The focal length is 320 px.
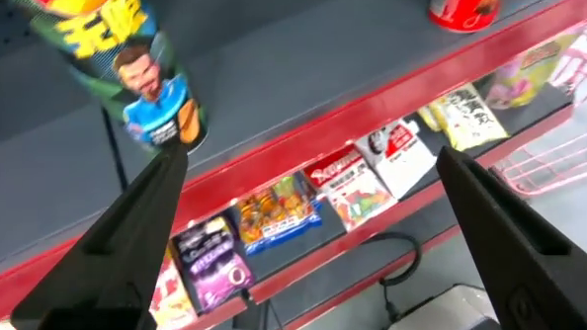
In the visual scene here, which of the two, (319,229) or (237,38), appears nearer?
(237,38)

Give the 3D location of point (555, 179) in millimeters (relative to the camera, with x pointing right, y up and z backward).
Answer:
(908, -50, -1128)

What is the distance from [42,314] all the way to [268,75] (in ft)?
0.957

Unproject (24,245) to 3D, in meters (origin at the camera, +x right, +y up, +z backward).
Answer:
(-0.217, -0.065, -0.256)

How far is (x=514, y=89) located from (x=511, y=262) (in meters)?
0.804

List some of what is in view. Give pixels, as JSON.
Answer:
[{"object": "pink wire basket", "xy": [567, 155]}]

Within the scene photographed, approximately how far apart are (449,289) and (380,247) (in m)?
0.226

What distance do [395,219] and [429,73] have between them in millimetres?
452

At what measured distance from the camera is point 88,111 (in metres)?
0.331

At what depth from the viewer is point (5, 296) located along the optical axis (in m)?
0.259

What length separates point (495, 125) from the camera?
0.738m

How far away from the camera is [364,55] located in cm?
32.6

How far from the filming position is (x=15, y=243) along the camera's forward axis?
259 mm

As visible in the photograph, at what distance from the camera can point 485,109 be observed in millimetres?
758

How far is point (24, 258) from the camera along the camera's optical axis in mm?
253

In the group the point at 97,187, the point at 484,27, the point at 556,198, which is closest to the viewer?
the point at 97,187

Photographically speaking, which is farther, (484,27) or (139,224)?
(484,27)

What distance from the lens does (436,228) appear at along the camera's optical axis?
41.19 inches
